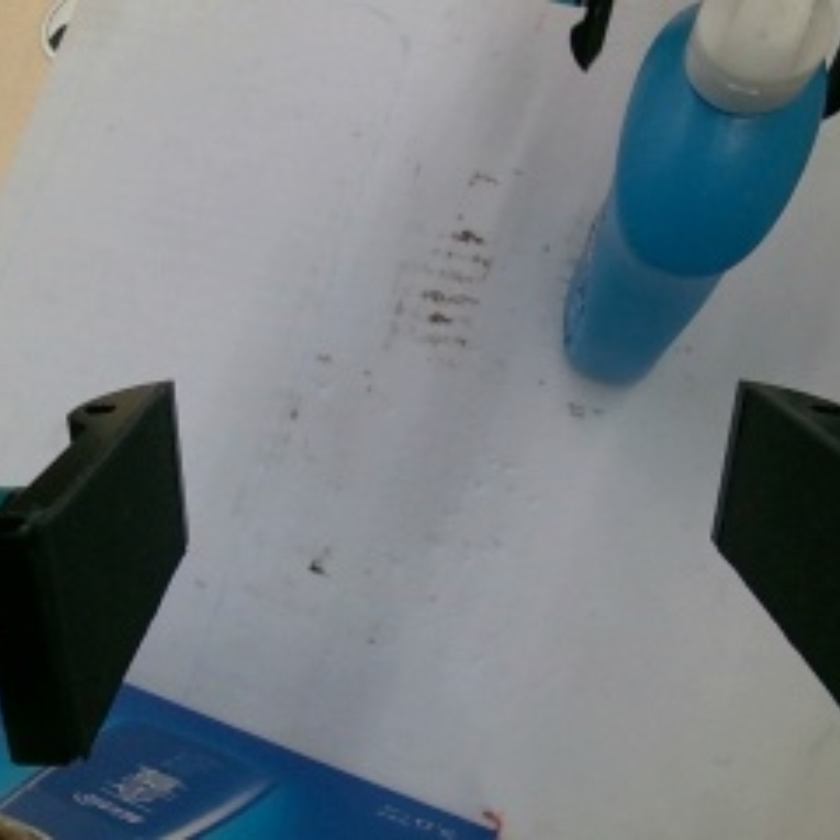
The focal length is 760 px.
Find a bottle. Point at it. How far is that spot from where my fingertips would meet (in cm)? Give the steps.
Where the fingertips would meet: at (453, 433), depth ≈ 11.2 cm
Bottle: at (722, 120), depth ≈ 20.0 cm
Ahead = object depth − fingertip depth = 20.0 − 11.2 = 8.8 cm
Right of the fingertips ≈ 7.9 cm
Down from the fingertips ≈ -8.1 cm
Distance = √(ahead² + right² + down²) = √(8.8² + 7.9² + (-8.1)²) = 14.3 cm
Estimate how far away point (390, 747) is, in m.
0.343
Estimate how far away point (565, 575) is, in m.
0.348
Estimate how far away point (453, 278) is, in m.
0.383
